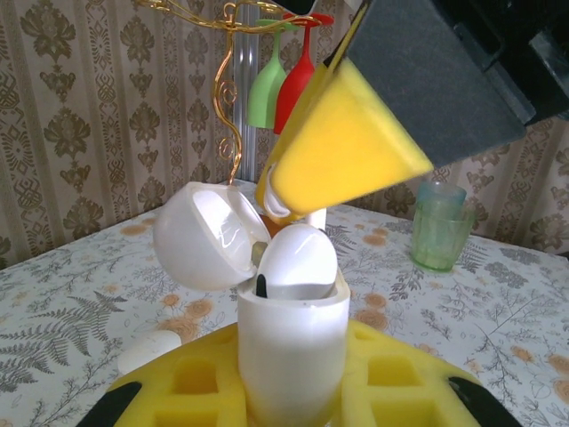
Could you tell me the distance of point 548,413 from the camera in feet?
1.013

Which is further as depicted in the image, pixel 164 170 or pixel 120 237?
pixel 164 170

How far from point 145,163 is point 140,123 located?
74 mm

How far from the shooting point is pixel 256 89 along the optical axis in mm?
586

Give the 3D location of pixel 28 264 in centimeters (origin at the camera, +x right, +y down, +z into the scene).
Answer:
(-35.1, 6.9, 46.5)

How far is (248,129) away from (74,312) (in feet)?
1.951

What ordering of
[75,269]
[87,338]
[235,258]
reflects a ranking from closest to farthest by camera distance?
[235,258]
[87,338]
[75,269]

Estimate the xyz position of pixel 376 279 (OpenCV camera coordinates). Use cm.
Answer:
(12.6, 9.3, 49.1)

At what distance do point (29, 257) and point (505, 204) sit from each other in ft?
2.665

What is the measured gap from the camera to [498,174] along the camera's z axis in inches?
25.58

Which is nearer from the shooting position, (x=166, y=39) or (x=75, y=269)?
(x=75, y=269)

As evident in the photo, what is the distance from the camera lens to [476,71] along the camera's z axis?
8.8cm

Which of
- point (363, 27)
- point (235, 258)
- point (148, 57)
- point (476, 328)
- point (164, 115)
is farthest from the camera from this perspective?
point (164, 115)

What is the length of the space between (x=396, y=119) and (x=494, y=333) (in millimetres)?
419

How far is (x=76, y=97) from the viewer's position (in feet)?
1.651

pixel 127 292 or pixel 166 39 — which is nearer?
pixel 127 292

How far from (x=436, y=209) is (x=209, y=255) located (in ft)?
1.774

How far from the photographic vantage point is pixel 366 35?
0.083m

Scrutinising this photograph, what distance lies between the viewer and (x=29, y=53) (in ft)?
1.445

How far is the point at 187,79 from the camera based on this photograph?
2.257 feet

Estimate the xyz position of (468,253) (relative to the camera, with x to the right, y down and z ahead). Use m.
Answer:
(0.306, 0.068, 0.583)

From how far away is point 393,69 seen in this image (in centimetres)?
8.4

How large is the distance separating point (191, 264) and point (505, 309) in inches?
19.85
